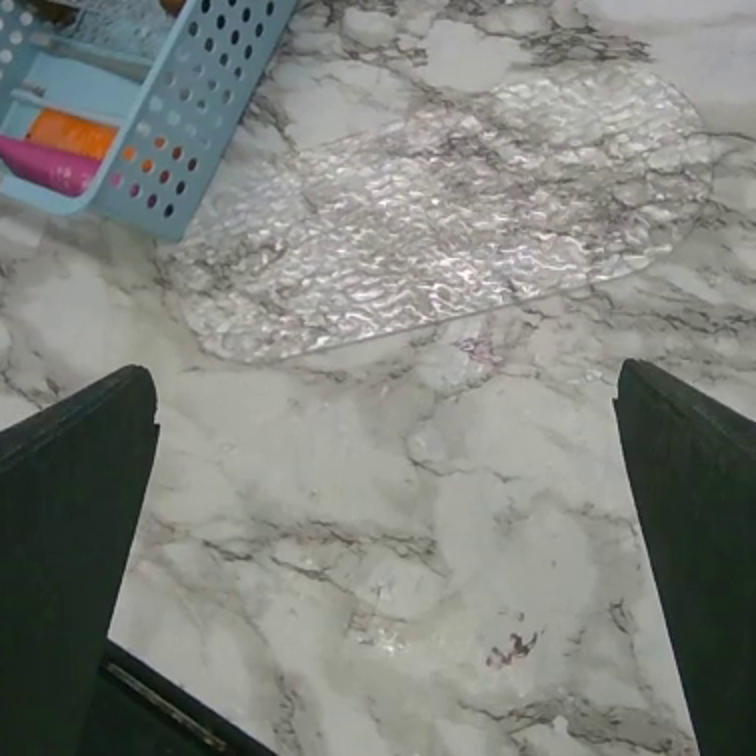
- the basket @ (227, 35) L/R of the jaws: left
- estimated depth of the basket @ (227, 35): 43.2 centimetres
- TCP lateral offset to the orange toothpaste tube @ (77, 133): 20.7 centimetres left
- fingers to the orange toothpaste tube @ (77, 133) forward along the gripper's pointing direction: 31.1 centimetres
